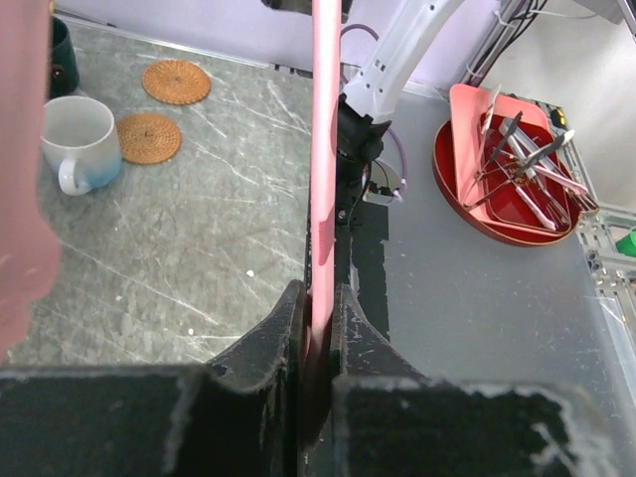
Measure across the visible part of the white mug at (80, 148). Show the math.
Real size ≈ 11.8 cm
Edge pixels: (71, 97), (89, 190)
Apparent size = √((89 - 71)² + (190 - 97)²) = 95 px
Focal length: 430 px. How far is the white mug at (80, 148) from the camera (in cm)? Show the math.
Distance = focal length · real size / apparent size = 430 · 11.8 / 95 = 53.4 cm
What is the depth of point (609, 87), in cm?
119.9
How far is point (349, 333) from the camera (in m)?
0.10
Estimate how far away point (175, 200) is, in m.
0.60
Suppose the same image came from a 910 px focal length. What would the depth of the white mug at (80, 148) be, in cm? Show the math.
Distance = focal length · real size / apparent size = 910 · 11.8 / 95 = 113.0 cm
